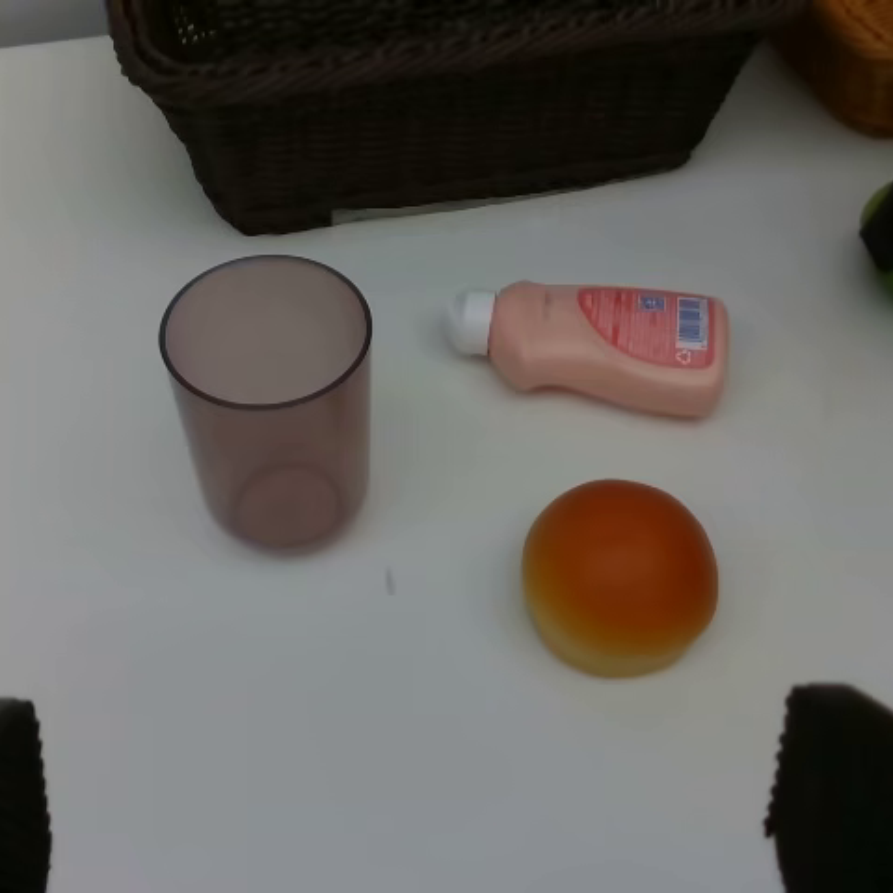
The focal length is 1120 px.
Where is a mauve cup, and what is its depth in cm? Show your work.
Position in the image: (265, 339)
Opposite edges: (266, 255), (266, 546)
Size in the image = 546 − 255 = 291 px
True size ≈ 10.6 cm
Depth = focal length × true size ÷ size in the image = 1120 × 10.6 ÷ 291 = 40.8 cm
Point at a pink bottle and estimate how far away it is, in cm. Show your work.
Position in the image: (637, 348)
Opposite edges: (448, 321), (726, 361)
Size in the image = √((726 − 448)² + (361 − 321)²) = 281 px
True size ≈ 11.2 cm
Depth = focal length × true size ÷ size in the image = 1120 × 11.2 ÷ 281 = 44.6 cm
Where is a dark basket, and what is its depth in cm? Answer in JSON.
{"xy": [311, 110], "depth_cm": 46.4}
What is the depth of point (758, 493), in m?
0.446
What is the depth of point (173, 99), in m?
0.445
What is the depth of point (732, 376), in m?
0.482
